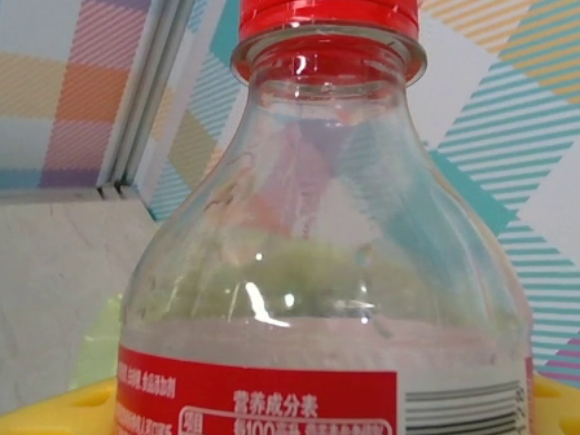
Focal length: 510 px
For this image, is the camera closer to point [553, 369] or not, when compared with point [86, 166]? -> yes
Tell me the distance from the viewpoint to point [150, 52]. Give it in cm. Round it. -> 70
which is deeper point [14, 16] or point [504, 354] -> point [14, 16]
Say the depth of point [297, 80]. Give it in cm. Round it. -> 8
Along the viewing direction, how far away is point [166, 301] (cm)? Round it. -> 6
Distance of point [166, 301] relative to point [14, 16] (cm)? Round it. -> 65
How much distance lies between point [504, 354] and point [553, 369], point to point (cm)? Round it. -> 37
